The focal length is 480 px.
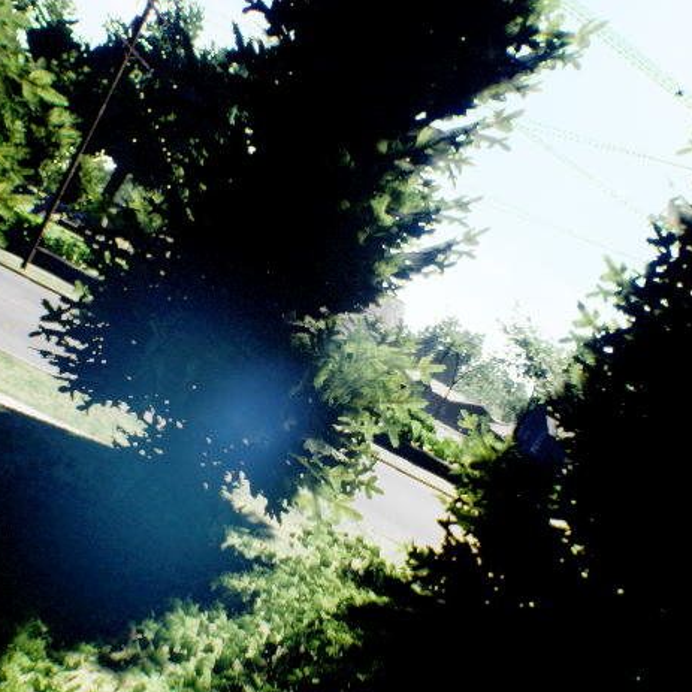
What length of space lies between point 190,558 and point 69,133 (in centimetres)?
4544

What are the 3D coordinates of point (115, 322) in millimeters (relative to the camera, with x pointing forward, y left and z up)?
(3554, 1756, 168)

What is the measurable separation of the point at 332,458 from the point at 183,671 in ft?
8.51

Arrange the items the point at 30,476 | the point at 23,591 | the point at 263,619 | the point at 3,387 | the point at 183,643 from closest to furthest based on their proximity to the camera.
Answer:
the point at 23,591, the point at 183,643, the point at 263,619, the point at 30,476, the point at 3,387

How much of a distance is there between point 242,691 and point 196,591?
90cm

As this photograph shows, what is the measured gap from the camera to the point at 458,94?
4.83m

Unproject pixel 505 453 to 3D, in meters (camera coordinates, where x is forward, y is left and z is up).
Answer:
(6.07, -2.00, -1.38)

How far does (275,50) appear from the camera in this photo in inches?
178

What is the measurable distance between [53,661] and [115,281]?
2.61m

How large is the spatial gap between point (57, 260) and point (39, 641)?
70.8 ft

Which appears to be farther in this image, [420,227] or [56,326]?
[56,326]

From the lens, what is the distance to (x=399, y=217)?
187 inches

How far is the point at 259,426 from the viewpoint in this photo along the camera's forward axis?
3812 mm

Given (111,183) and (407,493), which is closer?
(407,493)

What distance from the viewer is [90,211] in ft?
15.6

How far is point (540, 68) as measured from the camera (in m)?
5.55

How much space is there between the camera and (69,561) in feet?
10.1

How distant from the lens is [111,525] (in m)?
3.79

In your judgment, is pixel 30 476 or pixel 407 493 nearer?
pixel 30 476

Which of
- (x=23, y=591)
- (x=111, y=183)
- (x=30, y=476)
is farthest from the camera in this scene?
(x=111, y=183)

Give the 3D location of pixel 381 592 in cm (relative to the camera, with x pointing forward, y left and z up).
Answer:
(516, -40, -276)

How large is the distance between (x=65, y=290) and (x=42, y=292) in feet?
5.89

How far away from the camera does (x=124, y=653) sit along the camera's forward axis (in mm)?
2675
